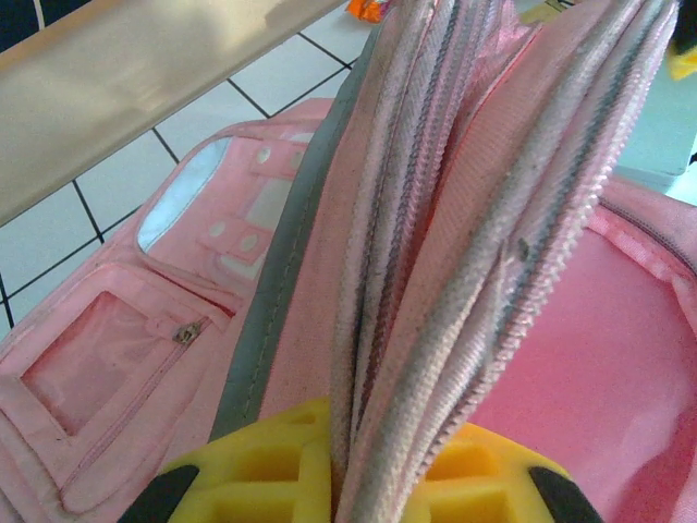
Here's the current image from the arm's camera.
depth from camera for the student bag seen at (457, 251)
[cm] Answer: Close to 6.0 centimeters.
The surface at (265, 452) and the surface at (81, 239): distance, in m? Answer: That's roughly 0.419 meters.
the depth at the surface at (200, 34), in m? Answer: Depth: 0.473 meters.
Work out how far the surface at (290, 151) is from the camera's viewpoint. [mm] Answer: The surface at (290, 151) sits about 287 millimeters away.
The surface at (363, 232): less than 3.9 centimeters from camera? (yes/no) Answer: no
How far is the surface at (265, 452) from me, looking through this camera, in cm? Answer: It's about 7.1 centimeters away.
